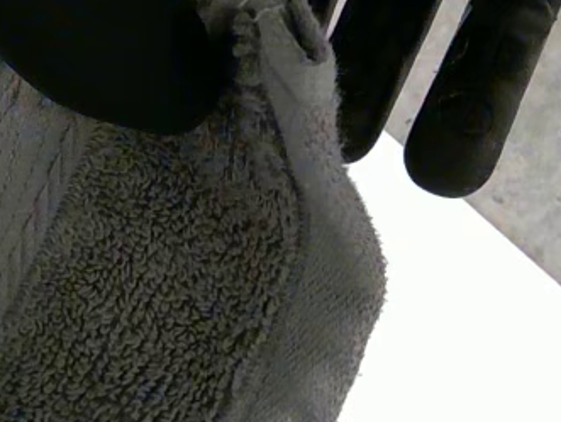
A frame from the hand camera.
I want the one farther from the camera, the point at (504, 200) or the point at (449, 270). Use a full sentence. Of the point at (504, 200) and the point at (449, 270), the one sitting further away is the point at (504, 200).
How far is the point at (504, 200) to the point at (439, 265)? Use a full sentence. The real-world distance between the point at (504, 200) and the point at (439, 265) is approximately 15.2 cm.
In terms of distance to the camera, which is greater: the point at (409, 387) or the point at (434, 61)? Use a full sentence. Of the point at (409, 387) and the point at (434, 61), the more distant from the viewpoint is the point at (434, 61).
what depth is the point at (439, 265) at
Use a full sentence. From the lens, the point at (439, 265) is about 42.4 cm away.
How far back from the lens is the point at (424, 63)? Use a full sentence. Measured from the camera, the point at (424, 63) is 53.3 cm away.
